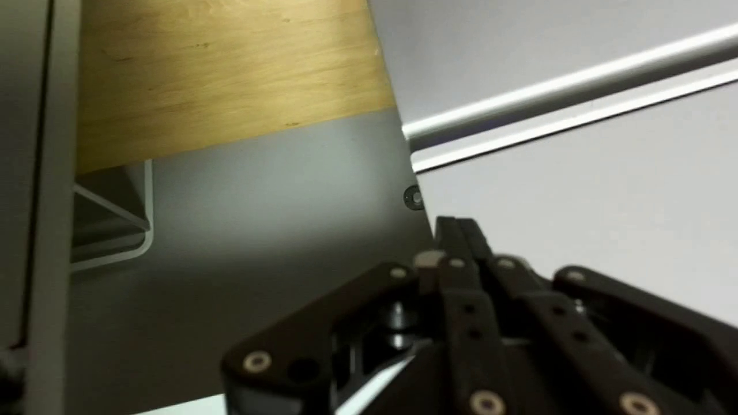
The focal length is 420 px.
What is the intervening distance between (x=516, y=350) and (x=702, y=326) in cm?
4.5

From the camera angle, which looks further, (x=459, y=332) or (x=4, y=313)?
(x=4, y=313)

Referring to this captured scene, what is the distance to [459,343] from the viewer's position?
0.085 m

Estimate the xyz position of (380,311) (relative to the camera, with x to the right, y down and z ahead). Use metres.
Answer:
(0.002, 0.027, 0.112)

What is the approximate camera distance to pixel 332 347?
0.095 meters

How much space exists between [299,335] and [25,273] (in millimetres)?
189

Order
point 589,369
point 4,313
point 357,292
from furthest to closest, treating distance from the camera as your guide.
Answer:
point 4,313 → point 357,292 → point 589,369

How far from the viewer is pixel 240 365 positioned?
0.085 m

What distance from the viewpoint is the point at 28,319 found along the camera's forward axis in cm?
19.8

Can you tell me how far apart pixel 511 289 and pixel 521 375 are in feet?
0.103

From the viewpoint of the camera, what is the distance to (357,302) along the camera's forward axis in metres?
0.106

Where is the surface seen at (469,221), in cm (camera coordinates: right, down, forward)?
(3.8, 0.5, 16.4)

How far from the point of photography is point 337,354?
0.099 m

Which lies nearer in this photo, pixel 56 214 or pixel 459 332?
pixel 459 332

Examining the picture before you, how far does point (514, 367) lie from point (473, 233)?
6.9 cm

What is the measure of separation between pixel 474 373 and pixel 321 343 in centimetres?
3.4

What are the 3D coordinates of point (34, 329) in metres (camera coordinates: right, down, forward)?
(-0.156, 0.056, 0.197)

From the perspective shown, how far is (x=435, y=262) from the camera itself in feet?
0.428

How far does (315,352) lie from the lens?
3.53 inches

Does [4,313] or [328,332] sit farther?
[4,313]

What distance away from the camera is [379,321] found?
116 millimetres

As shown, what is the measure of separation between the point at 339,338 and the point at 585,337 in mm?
53

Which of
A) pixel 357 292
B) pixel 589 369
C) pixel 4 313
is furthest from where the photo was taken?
pixel 4 313
